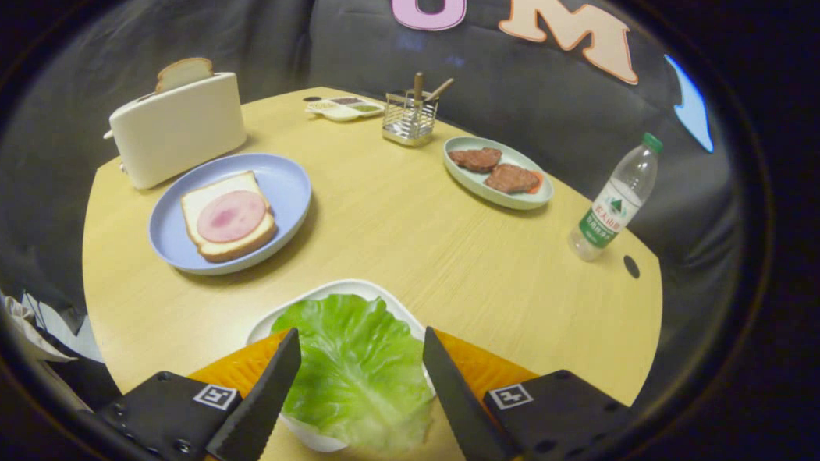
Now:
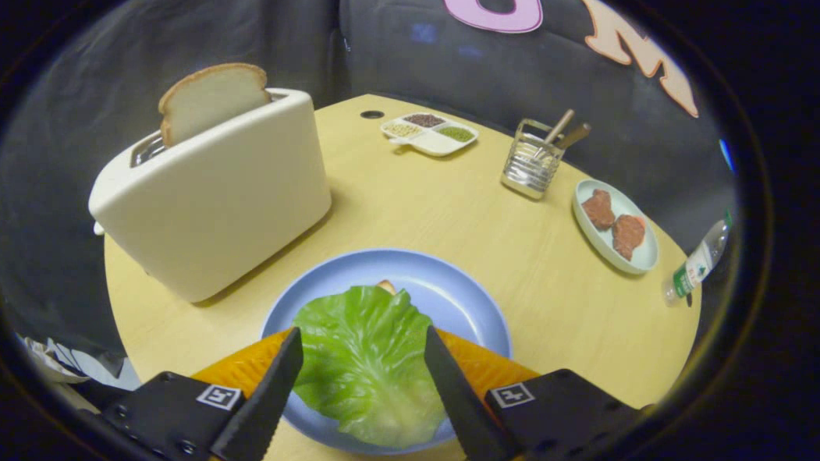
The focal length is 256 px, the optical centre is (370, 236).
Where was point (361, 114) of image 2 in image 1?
[304, 99]
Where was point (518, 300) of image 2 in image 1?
[350, 201]
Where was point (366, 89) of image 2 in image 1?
[320, 83]
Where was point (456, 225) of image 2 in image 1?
[324, 158]
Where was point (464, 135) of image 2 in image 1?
[371, 109]
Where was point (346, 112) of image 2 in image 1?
[292, 98]
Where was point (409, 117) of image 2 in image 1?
[336, 99]
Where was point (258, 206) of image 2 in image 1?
[194, 131]
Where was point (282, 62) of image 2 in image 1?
[257, 60]
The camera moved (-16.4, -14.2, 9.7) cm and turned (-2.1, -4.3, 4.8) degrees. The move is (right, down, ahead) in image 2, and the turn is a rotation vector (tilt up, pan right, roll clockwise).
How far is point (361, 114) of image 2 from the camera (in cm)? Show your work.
Same point in image 1: (304, 99)
Lens distortion: too large to triangulate
Depth by eye: about 53.3 cm
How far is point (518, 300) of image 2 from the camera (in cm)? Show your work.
Same point in image 1: (350, 201)
Lens distortion: too large to triangulate
Depth by eye: about 23.3 cm
